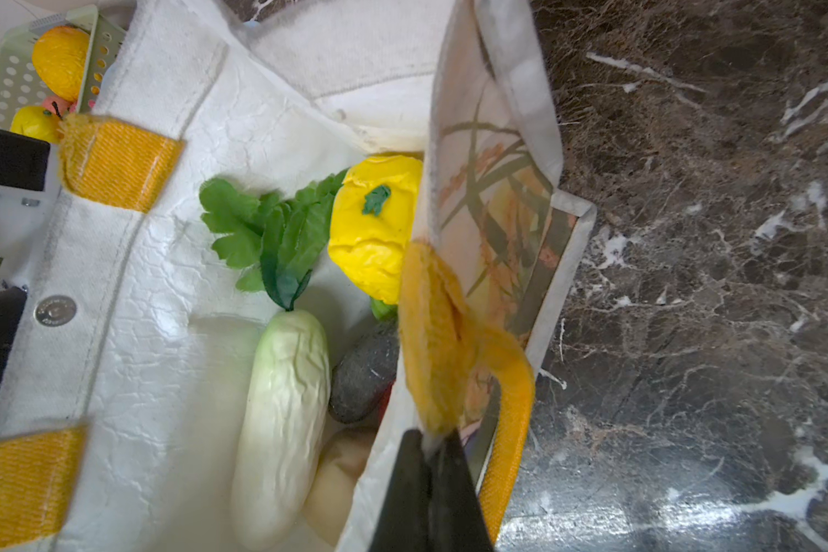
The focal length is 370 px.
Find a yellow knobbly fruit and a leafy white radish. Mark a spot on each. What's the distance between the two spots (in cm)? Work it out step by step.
Yellow knobbly fruit: at (373, 227), depth: about 15.3 cm
Leafy white radish: at (286, 424), depth: about 21.7 cm
Offset across the image: about 12.3 cm
Depth offset = 21.7 - 15.3 = 6.4 cm
Straight-line distance = sqrt(offset across the image^2 + depth offset^2) = sqrt(12.3^2 + 6.4^2) = 13.9 cm
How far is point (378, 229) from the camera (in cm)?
15.2
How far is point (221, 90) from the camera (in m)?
0.158
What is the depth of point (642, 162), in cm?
26.4
